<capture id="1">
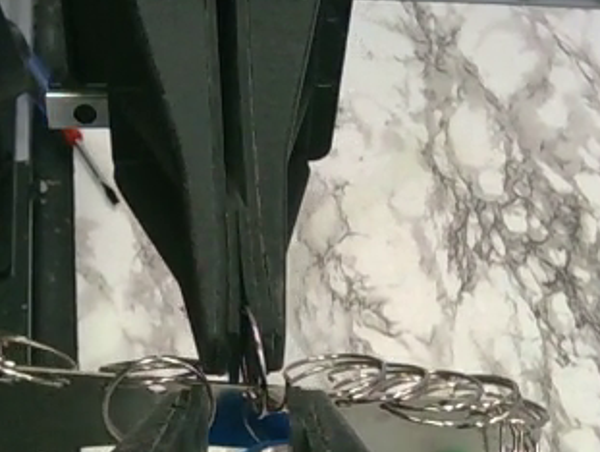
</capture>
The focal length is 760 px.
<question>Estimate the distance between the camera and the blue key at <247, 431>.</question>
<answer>6.2 inches.</answer>
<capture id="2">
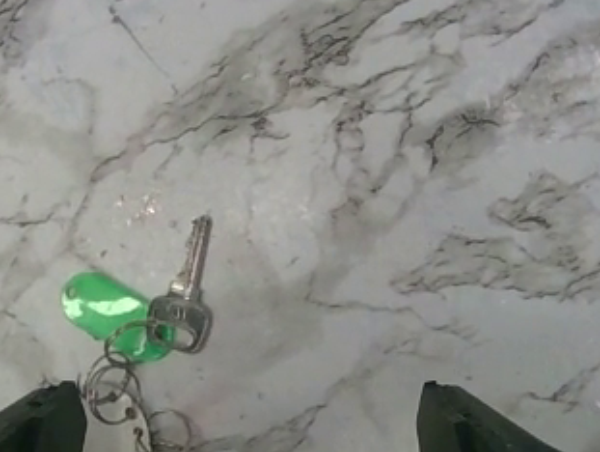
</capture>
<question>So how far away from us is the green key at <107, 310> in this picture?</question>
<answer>11.6 inches.</answer>
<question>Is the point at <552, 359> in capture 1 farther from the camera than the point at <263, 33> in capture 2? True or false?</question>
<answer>True.</answer>
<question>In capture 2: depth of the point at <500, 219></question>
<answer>10.3 inches.</answer>
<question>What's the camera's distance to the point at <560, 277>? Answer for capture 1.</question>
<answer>24.3 inches.</answer>
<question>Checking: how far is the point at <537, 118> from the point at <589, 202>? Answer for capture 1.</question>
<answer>4.0 inches.</answer>
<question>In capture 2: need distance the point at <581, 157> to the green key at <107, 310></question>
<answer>7.2 inches.</answer>
